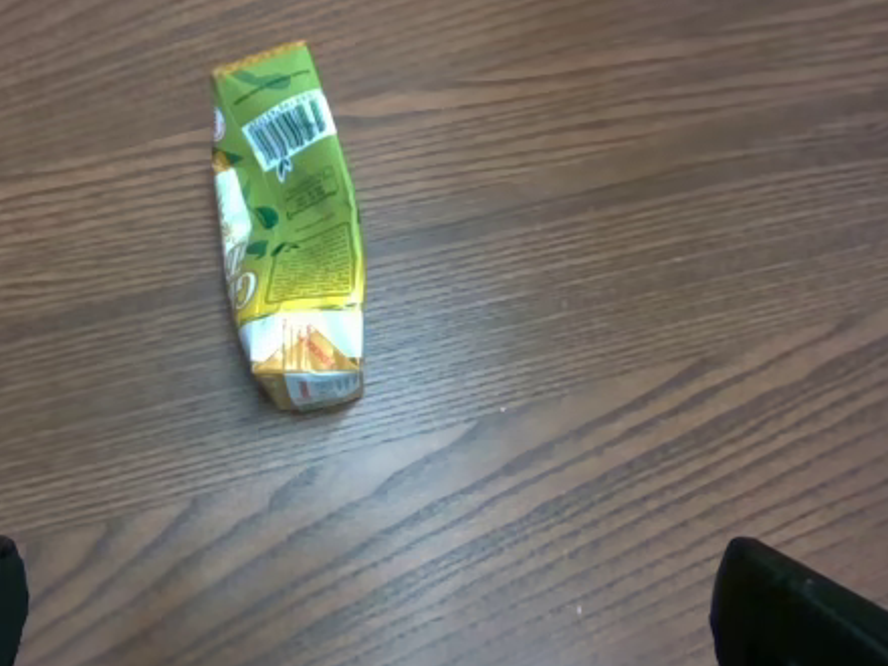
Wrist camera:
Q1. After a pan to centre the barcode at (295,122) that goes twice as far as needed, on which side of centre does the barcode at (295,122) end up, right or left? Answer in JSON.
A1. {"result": "right"}

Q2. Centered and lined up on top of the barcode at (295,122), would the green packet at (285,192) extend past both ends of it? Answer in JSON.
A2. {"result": "yes"}

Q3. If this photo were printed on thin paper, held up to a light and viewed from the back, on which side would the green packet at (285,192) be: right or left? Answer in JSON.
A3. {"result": "right"}

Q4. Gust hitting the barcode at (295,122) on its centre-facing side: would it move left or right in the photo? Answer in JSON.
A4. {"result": "left"}

